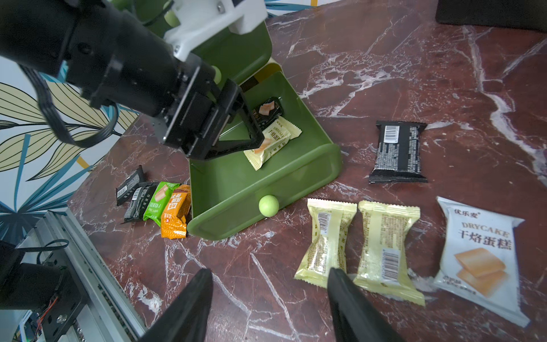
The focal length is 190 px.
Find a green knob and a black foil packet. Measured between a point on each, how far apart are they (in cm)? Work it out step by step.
Green knob: at (268, 204), depth: about 22.2 cm
Black foil packet: at (397, 153), depth: about 22.1 cm
Gap across the image: about 15.9 cm
Depth gap = 22.2 - 22.1 = 0.1 cm
Distance = sqrt(gap across the image^2 + depth gap^2) = sqrt(15.9^2 + 0.1^2) = 15.9 cm
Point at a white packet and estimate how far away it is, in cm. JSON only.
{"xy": [477, 273], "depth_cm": 15.1}
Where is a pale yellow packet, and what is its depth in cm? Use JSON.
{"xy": [331, 214], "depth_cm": 21.2}
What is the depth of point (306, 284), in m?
0.21
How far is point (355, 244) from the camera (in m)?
0.21
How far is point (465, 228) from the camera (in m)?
0.17
